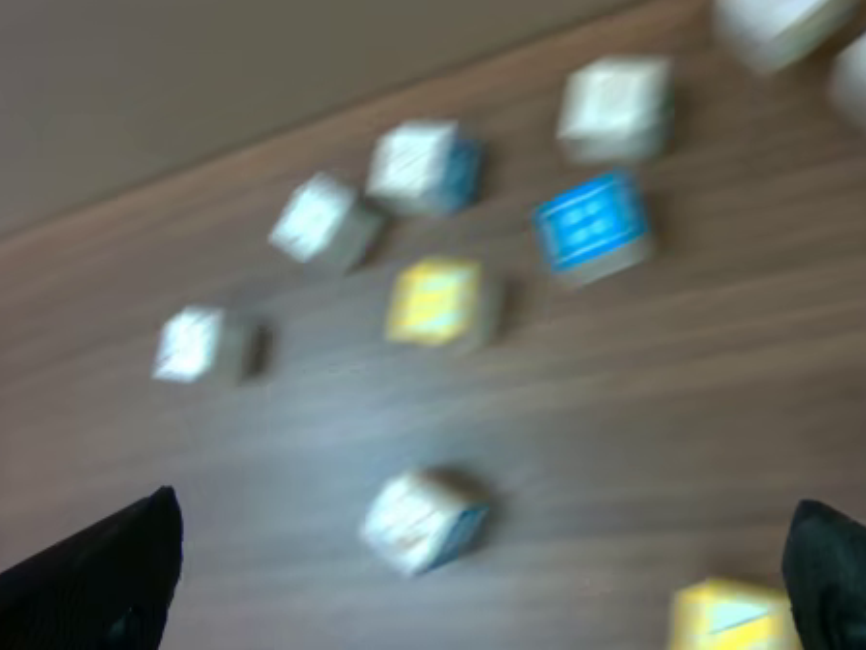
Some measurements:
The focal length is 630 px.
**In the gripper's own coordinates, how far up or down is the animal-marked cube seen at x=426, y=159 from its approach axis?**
1.1 centimetres up

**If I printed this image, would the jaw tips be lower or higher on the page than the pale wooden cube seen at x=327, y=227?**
Lower

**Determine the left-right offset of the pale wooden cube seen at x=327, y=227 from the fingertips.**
7.6 centimetres to the left

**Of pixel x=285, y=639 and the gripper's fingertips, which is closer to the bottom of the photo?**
Pixel x=285, y=639

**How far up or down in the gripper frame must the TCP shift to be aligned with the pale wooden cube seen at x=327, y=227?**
2.2 centimetres down

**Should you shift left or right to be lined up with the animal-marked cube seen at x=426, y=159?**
Left

